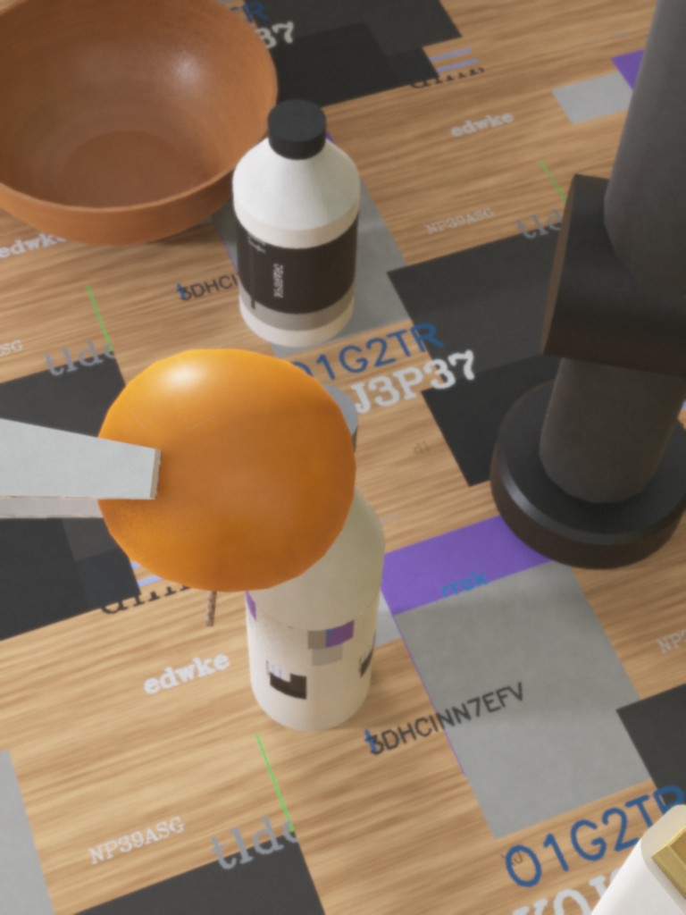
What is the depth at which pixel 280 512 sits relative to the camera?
1.194 ft

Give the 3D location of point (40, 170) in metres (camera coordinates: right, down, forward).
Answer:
(-0.189, -0.179, 0.863)

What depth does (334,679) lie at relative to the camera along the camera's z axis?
630 mm

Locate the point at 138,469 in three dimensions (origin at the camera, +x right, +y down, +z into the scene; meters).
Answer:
(-0.053, 0.003, 0.354)

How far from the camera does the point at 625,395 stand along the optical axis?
2.076ft

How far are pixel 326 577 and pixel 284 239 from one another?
0.782 ft

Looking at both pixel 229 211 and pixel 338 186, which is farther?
pixel 229 211

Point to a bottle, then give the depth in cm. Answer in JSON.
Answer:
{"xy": [296, 230], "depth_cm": 71.9}

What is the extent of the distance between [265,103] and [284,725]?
0.377m

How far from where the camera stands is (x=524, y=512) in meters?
0.713

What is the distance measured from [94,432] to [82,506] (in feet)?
1.090

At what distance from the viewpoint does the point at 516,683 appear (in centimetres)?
69.6

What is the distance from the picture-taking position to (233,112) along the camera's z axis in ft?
2.840

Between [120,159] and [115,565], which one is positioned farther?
[120,159]

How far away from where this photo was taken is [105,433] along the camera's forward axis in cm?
37.9

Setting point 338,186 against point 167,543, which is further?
point 338,186

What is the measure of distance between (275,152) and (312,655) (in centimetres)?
26.3

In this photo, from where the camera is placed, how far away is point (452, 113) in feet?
2.988
